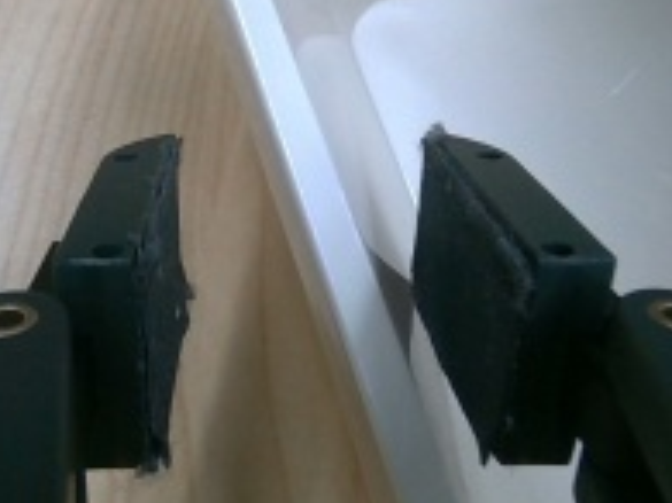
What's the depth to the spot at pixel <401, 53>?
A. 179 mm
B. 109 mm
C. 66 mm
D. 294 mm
A.
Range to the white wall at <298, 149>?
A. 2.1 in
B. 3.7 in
B.
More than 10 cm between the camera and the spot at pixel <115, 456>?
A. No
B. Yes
A.
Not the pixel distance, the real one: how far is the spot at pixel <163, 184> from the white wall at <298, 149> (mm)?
18 mm.
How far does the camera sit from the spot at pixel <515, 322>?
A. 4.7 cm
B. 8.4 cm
B.
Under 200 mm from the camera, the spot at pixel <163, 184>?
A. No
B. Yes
B.
